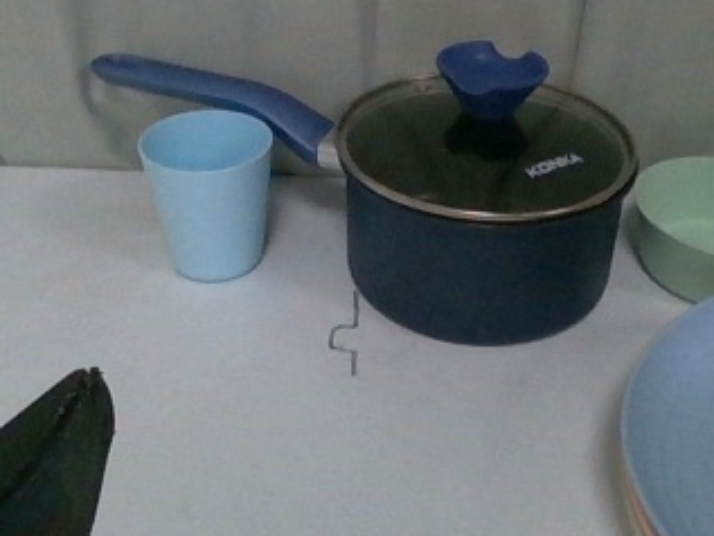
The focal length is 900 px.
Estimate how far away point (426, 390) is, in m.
0.468
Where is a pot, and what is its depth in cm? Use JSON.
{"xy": [435, 242], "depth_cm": 46.2}
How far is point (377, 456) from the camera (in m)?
0.427
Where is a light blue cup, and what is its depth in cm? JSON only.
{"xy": [210, 188], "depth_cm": 49.7}
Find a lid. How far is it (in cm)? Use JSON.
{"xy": [546, 163], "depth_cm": 48.1}
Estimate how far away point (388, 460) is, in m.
0.425
